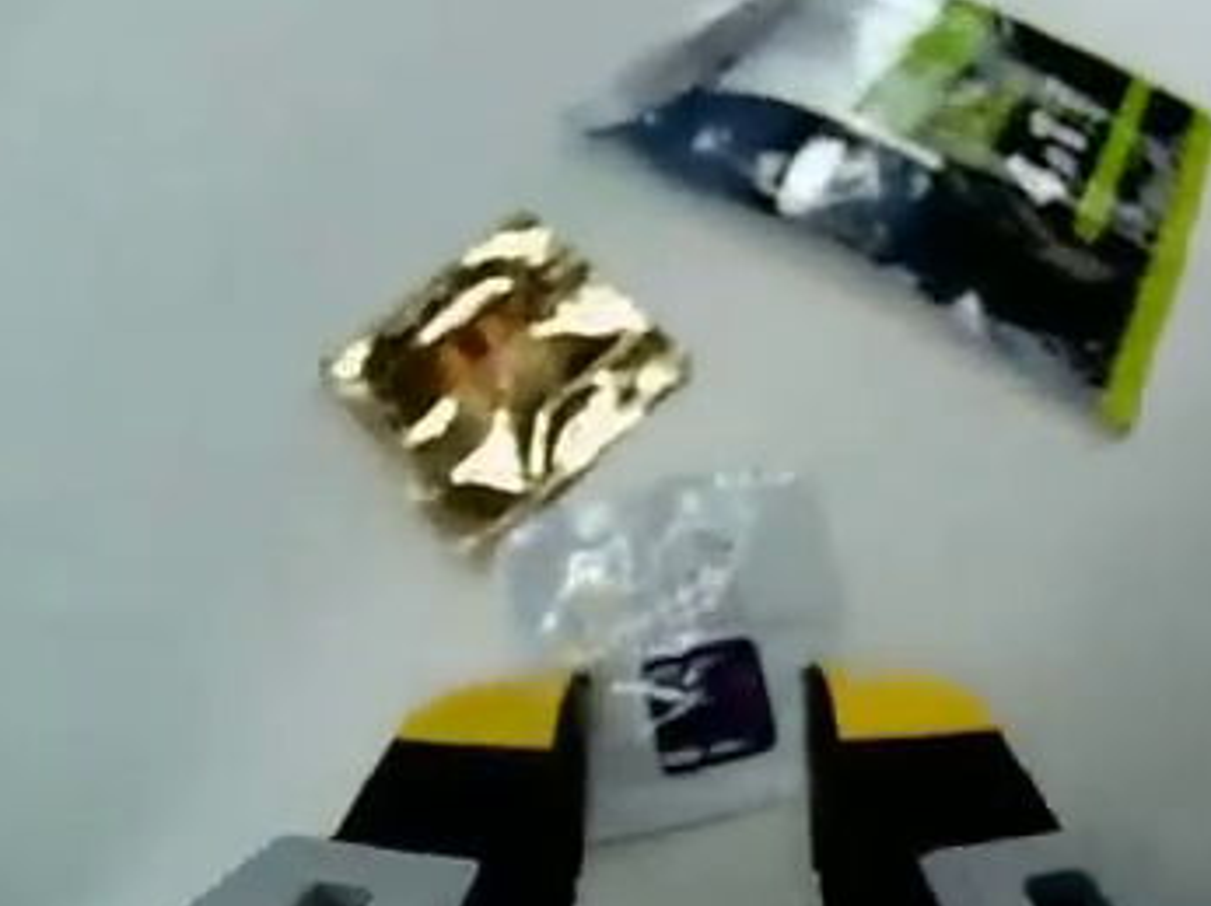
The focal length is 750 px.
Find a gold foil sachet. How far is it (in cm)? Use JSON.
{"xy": [512, 372], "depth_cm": 15.6}
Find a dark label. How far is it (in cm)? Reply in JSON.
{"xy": [708, 708], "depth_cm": 12.1}
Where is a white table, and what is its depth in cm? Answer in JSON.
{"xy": [75, 194], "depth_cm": 20.6}
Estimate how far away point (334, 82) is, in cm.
21.3
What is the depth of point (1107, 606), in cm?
12.1
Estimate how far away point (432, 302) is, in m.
0.166
